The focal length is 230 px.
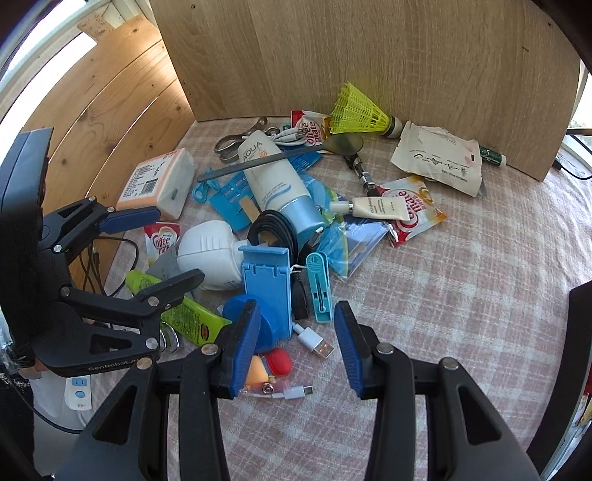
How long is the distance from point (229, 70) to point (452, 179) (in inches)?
12.04

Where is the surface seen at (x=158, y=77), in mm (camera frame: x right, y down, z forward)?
(-239, -295, 259)

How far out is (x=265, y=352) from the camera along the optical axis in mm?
159

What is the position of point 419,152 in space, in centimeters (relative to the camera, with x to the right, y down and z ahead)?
(11.8, -9.0, 18.3)

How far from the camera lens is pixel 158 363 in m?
0.070

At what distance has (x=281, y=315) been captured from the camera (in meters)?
0.160

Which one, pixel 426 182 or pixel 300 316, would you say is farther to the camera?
pixel 426 182

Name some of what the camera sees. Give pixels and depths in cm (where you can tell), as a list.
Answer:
- white USB plug (315, 340): 16.2 cm
- blue phone stand (268, 285): 15.9 cm
- teal clip (320, 287): 16.0 cm
- black cable (96, 266)

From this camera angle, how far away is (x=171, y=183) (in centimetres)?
23.0

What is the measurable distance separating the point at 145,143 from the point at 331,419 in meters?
0.433

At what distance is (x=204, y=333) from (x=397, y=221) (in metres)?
0.189

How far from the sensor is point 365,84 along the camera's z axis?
194mm

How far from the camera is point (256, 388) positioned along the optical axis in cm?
14.8

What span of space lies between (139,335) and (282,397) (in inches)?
4.48

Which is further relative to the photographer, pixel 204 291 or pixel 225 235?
pixel 204 291

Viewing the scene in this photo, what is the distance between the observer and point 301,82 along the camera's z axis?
0.223m

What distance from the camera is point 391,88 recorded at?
18.4cm

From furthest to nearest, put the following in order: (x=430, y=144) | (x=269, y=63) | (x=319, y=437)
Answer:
(x=269, y=63) → (x=430, y=144) → (x=319, y=437)
